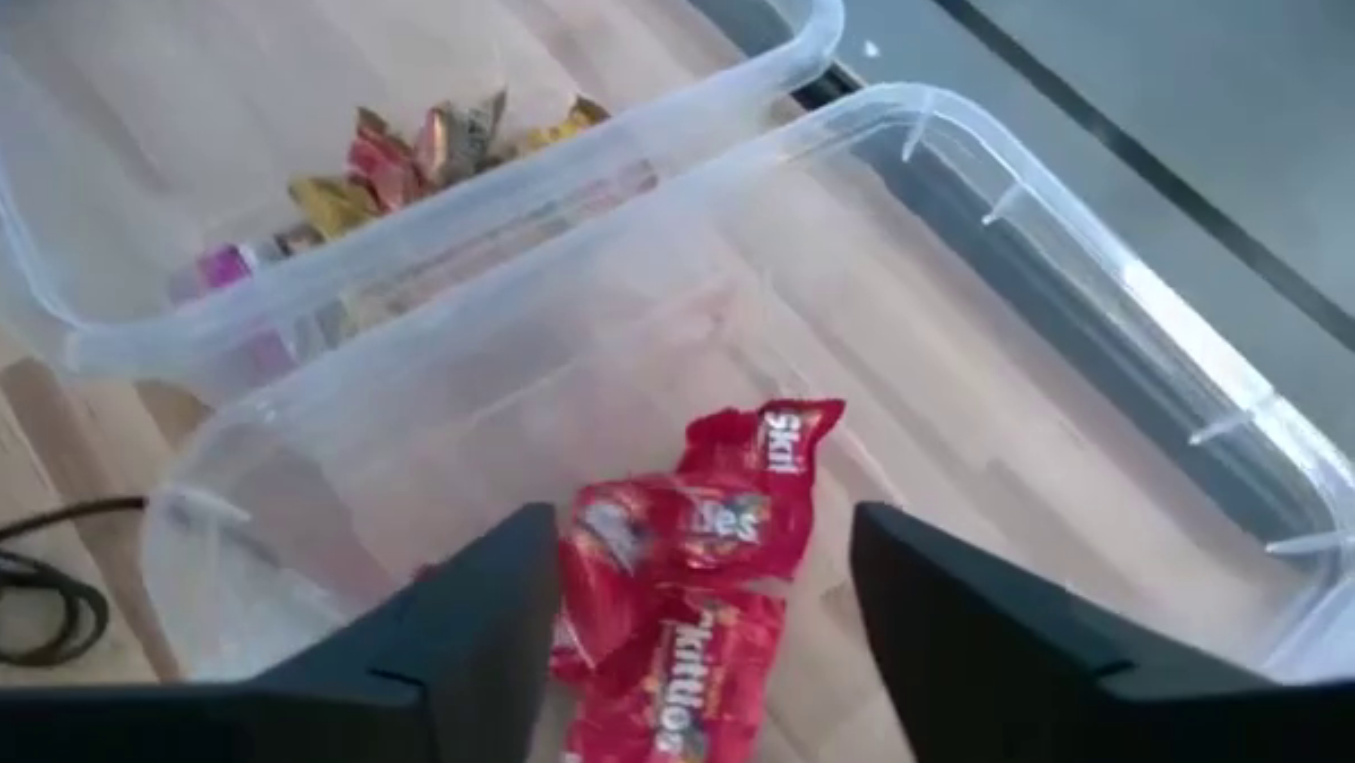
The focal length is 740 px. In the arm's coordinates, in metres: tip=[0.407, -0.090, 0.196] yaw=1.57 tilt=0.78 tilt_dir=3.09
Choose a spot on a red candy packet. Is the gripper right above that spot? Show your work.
Red candy packet: at (668, 714)
Where the gripper would land: (645, 657)
Gap right in the image ~ 0.009 m
Gap up in the image ~ -0.020 m
Image right, in the arm's axes = (cos(yaw), sin(yaw)) = (cos(1.57), sin(1.57)) = (0.001, 1.000)
Image up, in the arm's axes = (-sin(yaw), cos(yaw)) = (-1.000, 0.001)
Move = gap right * image right + gap up * image up = 0.009 * (0.001, 1.000) + (-0.020) * (-1.000, 0.001) = (0.020, 0.009) m
Target = tip + move = (0.407, -0.090) + (0.020, 0.009) = (0.427, -0.081) m
Distance to move = sqrt(0.020**2 + 0.009**2) = 0.022 m
Lined up (within 0.02 m)? 0.022 >= 0.02, so no
